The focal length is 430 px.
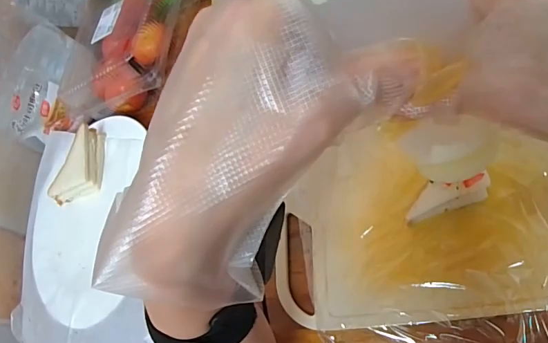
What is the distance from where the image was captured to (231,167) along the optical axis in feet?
0.478

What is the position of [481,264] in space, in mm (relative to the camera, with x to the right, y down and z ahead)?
(162, 72, 300)

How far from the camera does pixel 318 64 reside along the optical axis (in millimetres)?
146

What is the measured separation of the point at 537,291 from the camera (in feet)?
0.889

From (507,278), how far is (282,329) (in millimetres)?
197

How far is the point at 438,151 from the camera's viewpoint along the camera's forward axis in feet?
0.675

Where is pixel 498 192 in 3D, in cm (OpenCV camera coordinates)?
(18.0, 1.4, 31.2)

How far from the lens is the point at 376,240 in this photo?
0.343m

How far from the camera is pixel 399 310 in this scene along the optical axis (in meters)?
0.312

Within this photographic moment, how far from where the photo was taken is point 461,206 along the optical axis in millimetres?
319

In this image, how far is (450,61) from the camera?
0.149 meters

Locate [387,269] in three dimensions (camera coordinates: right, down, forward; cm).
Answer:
(9.1, 8.0, 33.0)

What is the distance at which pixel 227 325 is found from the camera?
214mm
